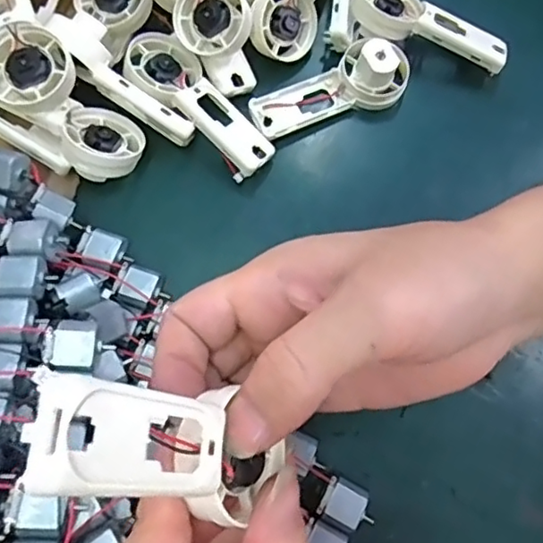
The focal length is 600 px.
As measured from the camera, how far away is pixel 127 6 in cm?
31.6

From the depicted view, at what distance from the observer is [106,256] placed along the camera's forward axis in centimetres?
30.0

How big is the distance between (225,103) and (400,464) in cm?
20.2

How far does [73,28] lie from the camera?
0.967ft

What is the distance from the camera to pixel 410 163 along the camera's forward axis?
1.150 ft

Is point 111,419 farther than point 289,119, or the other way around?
point 289,119

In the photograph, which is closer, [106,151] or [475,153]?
[106,151]

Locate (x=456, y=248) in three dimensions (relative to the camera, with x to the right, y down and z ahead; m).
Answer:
(0.060, -0.008, 0.192)

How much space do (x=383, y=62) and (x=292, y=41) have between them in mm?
56

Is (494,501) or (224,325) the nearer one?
(224,325)

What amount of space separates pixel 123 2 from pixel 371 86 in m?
0.143

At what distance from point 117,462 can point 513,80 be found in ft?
1.008

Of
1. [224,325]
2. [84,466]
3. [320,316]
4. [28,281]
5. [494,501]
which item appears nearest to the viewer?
[84,466]

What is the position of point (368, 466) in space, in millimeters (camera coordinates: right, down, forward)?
(46, 91, 288)

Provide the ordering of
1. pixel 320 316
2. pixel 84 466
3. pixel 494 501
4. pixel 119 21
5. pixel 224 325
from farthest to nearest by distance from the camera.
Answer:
pixel 119 21
pixel 494 501
pixel 224 325
pixel 320 316
pixel 84 466

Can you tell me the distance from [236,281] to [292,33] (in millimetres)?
180

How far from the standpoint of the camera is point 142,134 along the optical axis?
0.319m

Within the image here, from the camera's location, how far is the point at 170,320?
20.9 centimetres

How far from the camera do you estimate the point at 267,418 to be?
175 millimetres

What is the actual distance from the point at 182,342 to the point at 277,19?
0.201 metres

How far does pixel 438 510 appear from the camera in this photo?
0.286 metres

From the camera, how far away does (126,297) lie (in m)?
0.295

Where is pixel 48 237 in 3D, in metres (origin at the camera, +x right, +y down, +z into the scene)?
(-0.101, -0.016, 0.278)
